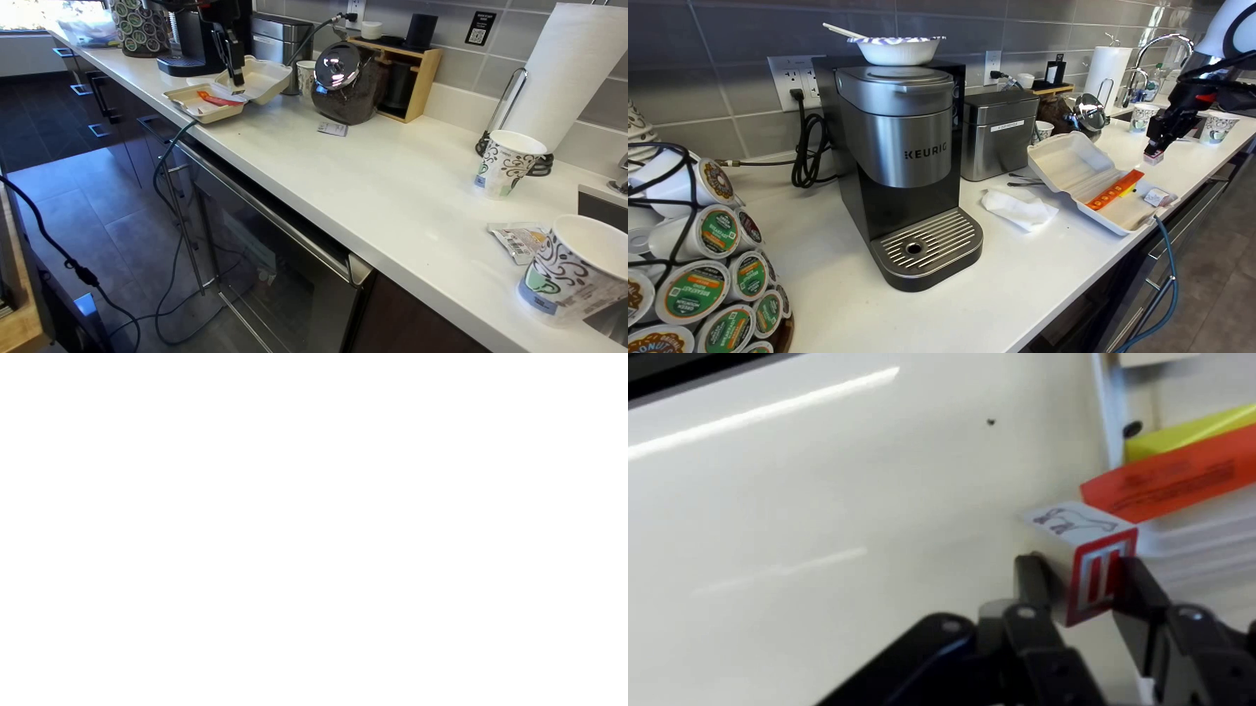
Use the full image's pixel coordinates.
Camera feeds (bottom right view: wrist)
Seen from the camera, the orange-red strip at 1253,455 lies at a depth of 21.8 cm.
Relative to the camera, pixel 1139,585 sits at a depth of 14.1 cm.
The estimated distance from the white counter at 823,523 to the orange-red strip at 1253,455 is 22.1 cm.
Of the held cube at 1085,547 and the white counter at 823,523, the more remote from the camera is the white counter.
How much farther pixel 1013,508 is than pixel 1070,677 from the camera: 19.3 cm.
